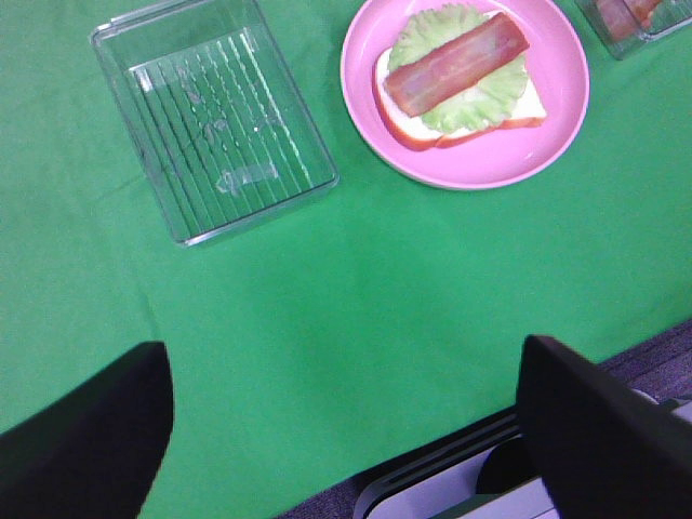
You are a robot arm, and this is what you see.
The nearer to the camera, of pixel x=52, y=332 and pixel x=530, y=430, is pixel x=530, y=430.
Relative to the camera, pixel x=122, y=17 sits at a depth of 16.7 inches.
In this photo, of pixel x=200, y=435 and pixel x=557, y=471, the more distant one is pixel x=200, y=435.
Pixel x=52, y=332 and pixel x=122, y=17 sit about 9.9 inches from each other.
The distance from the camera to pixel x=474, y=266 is 17.6 inches.
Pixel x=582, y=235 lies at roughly 18.0 inches from the camera.
